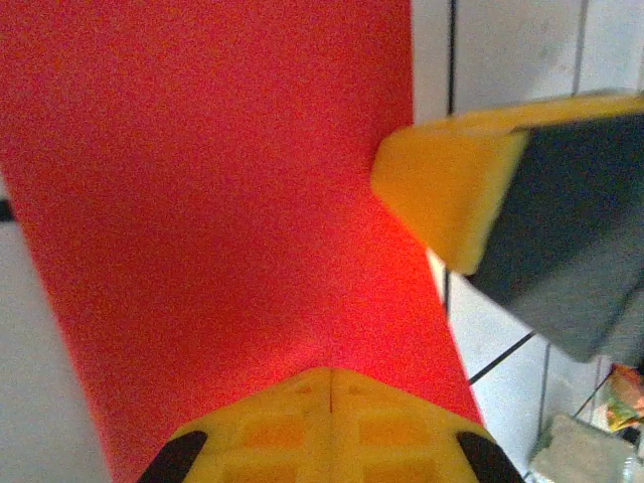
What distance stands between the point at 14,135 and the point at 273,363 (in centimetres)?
7.2

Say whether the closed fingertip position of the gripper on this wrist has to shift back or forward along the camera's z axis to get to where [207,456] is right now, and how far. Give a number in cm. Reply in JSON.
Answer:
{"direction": "back", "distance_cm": 3.6}

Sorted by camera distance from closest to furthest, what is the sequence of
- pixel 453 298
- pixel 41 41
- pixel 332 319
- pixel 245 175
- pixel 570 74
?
pixel 41 41 < pixel 245 175 < pixel 332 319 < pixel 453 298 < pixel 570 74

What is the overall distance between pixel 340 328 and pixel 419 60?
0.08m

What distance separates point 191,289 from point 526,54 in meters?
0.15

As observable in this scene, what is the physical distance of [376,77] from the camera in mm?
105

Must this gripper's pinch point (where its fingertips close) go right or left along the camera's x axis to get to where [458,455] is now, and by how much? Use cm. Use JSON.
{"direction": "right", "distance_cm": 1.9}

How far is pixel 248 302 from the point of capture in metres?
0.09

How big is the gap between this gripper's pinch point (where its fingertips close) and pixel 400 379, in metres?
0.05

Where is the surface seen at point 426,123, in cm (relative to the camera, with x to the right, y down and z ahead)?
(3.2, -3.7, 12.1)

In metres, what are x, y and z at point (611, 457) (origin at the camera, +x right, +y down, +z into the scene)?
(0.158, 0.116, 0.215)

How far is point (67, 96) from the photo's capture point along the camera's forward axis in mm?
64

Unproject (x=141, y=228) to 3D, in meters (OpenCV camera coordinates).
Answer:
(-0.034, -0.003, 0.076)

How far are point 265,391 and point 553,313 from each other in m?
0.07

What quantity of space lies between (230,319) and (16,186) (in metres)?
0.05

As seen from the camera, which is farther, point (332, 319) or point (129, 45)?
point (332, 319)

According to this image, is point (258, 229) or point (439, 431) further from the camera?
point (258, 229)

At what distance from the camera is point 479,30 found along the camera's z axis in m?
0.13

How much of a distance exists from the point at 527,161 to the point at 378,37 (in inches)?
2.01

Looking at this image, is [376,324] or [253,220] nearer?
[253,220]

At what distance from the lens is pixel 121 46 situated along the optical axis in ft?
0.22

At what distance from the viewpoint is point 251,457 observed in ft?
0.19

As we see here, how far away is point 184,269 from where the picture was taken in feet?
0.27

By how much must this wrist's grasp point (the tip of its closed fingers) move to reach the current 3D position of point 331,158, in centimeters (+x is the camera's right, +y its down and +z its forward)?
(0.1, -5.6, 0.7)

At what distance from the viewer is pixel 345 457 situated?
2.27 inches

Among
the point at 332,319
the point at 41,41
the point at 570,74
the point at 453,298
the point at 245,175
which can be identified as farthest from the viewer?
the point at 570,74

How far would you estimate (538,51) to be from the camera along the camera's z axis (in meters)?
0.16
